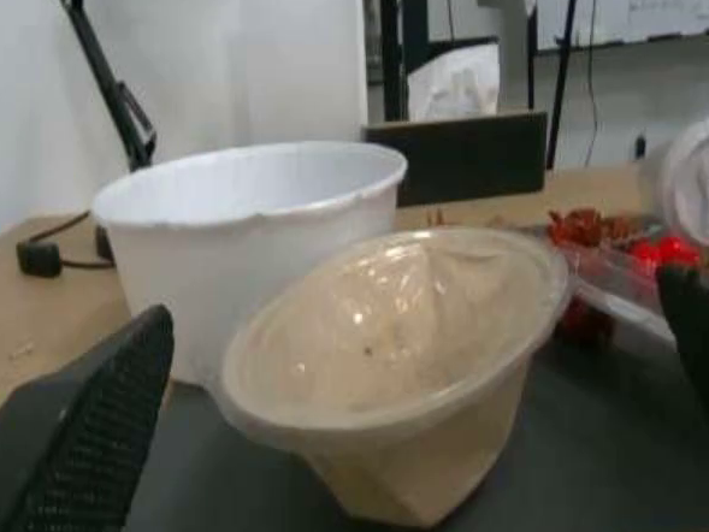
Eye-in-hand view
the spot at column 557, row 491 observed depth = 26 cm
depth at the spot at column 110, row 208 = 41 cm
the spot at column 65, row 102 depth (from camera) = 80 cm
